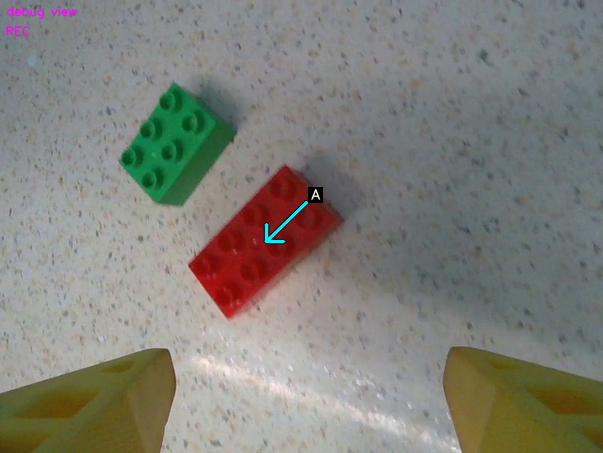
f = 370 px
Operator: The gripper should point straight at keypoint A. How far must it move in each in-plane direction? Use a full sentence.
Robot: Getting the TCP in line with keypoint A takes 17 mm to the left and 2 mm up.
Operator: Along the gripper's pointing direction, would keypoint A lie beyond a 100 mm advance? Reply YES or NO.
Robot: NO
